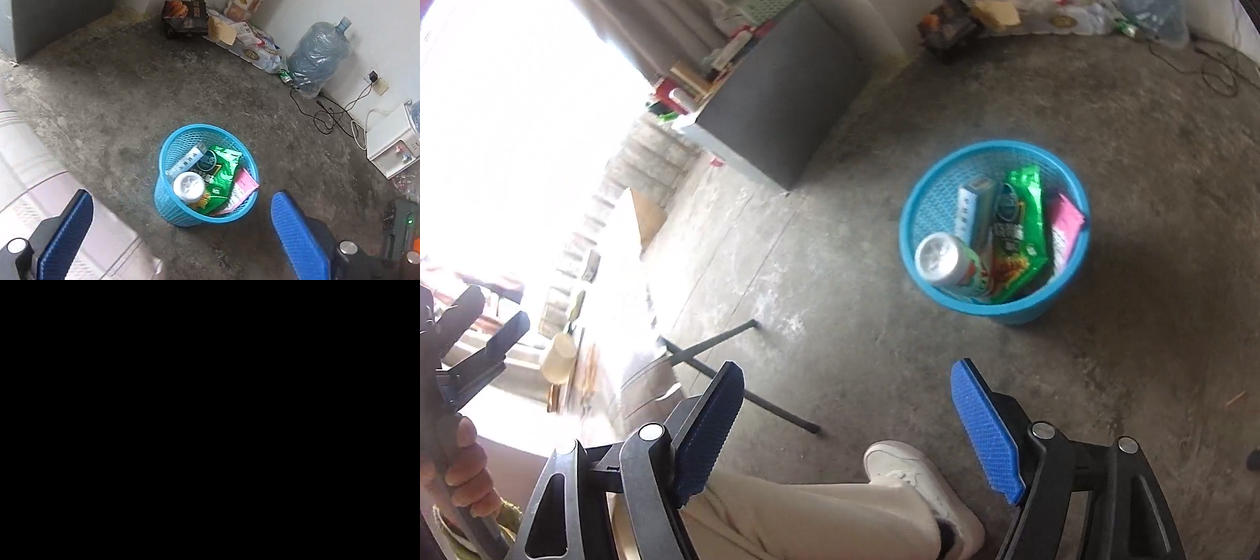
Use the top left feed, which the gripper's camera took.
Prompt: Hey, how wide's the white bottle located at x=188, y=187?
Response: Probably around 0.067 m.

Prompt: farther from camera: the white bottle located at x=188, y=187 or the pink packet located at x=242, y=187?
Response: Looks like the pink packet.

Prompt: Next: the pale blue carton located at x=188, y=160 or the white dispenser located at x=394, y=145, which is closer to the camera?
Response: The pale blue carton is the nearer one.

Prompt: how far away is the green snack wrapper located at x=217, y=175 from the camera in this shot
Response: Roughly 0.653 m from the viewpoint.

